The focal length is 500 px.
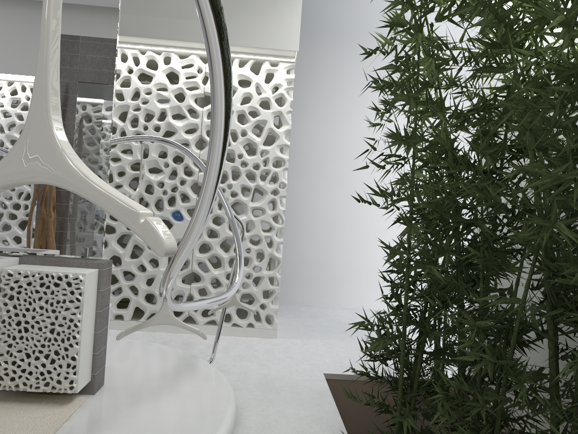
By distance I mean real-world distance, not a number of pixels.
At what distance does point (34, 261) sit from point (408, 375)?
2.46 meters

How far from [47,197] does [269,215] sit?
2.71 meters

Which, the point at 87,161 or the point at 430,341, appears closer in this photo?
the point at 430,341

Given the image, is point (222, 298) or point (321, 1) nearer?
point (222, 298)

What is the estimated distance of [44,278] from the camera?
2921 millimetres

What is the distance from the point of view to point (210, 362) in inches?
171

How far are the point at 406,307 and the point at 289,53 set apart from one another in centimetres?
351

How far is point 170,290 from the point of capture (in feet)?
7.75

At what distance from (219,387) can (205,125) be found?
308cm

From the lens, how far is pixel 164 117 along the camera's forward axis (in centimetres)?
668

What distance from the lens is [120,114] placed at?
6201 mm

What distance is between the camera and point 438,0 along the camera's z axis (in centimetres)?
245

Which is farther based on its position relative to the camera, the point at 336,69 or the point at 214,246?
the point at 336,69

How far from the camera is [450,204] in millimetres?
2947

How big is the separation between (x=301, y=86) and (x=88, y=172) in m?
7.61

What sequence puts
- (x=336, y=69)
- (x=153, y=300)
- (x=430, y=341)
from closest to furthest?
(x=430, y=341) → (x=153, y=300) → (x=336, y=69)

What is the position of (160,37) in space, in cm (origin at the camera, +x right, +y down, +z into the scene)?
(-133, -185, 516)

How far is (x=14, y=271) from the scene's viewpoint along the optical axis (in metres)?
2.94

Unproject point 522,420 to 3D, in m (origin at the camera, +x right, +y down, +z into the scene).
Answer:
(1.18, 1.03, 2.53)

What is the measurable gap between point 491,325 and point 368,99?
612cm

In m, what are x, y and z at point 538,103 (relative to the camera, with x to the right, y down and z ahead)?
(1.11, -0.51, 2.24)

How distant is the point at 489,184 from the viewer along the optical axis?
2.64 metres

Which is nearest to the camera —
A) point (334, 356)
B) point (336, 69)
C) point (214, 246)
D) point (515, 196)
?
point (515, 196)
